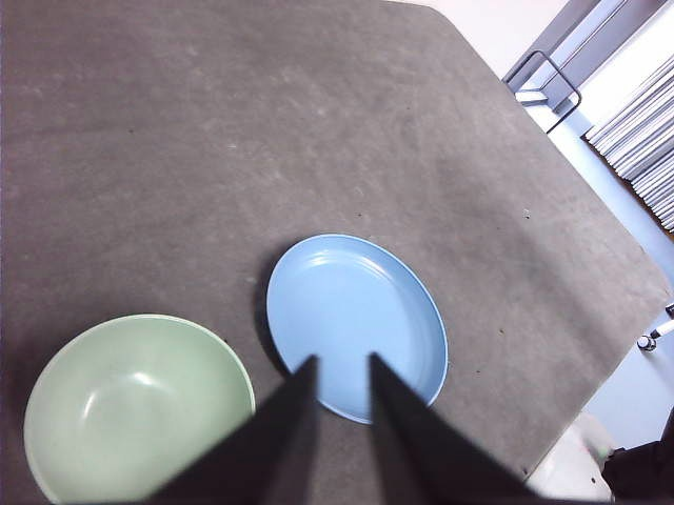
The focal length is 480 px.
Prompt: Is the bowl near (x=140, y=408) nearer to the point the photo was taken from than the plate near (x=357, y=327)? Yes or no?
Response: Yes

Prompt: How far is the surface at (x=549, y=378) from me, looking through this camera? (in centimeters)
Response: 58.4cm

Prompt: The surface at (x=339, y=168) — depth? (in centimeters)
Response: 61.5cm

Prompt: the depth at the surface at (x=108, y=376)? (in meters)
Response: 0.341m

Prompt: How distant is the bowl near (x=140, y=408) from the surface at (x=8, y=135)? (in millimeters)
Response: 272mm

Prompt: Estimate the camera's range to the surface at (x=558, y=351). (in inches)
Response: 24.4in

